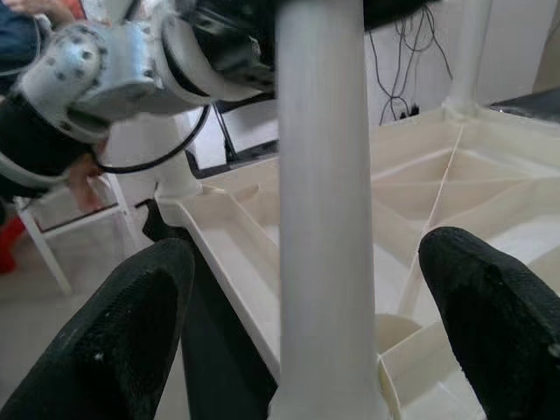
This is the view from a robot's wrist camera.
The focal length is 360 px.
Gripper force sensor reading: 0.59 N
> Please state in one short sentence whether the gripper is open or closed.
The gripper is open.
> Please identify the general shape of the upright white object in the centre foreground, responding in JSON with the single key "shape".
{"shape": "cylinder"}
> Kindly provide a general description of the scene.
Two dark gripper fingers extend into the view, with a pale upright post standing in front of a white, ribbed plastic panel that has further posts at its corners. A jointed robot arm in black and silver is visible at the upper left, and part of a person can be seen behind it. Dark cables hang against a pale wall in the background.
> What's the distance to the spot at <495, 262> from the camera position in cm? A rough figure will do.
7
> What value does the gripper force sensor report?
0.59 N
